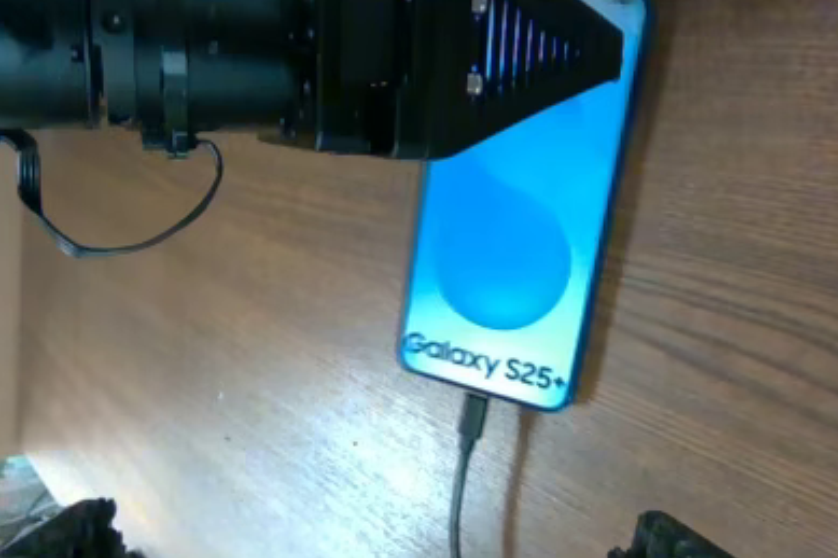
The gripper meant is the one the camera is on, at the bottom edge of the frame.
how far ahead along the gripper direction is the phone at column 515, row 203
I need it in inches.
7.8 inches more.
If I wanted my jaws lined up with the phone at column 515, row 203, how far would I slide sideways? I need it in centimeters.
5.5 centimeters right, more or less.
